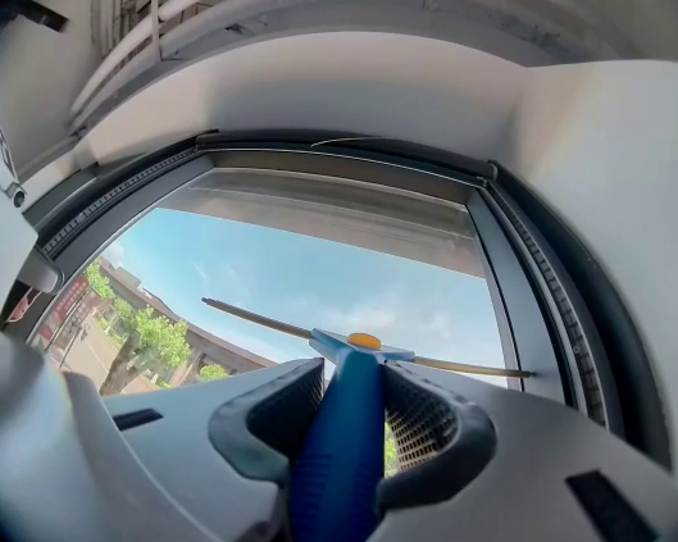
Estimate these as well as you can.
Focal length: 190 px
Query: what depth is the surface at (392, 141) at
(in meters) Answer in JSON.
Result: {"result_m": 0.357}
Query: Need depth of the surface at (422, 100) from the camera. (in meters) Answer in JSON.
Result: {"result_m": 0.334}
Query: Is the surface at (433, 326) located more distant from the camera compared to the surface at (301, 135)? Answer in JSON.
Result: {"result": false}
Query: Please give distance of the surface at (392, 141) from the surface at (341, 128). (in meters) Answer in JSON.
Result: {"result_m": 0.169}
Query: How far back from the lens is the surface at (363, 154) in meters? Answer in JSON.
Result: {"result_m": 0.363}
Query: What's the distance to the surface at (341, 128) from the camera position in meters? Answer in JSON.
Result: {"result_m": 0.441}
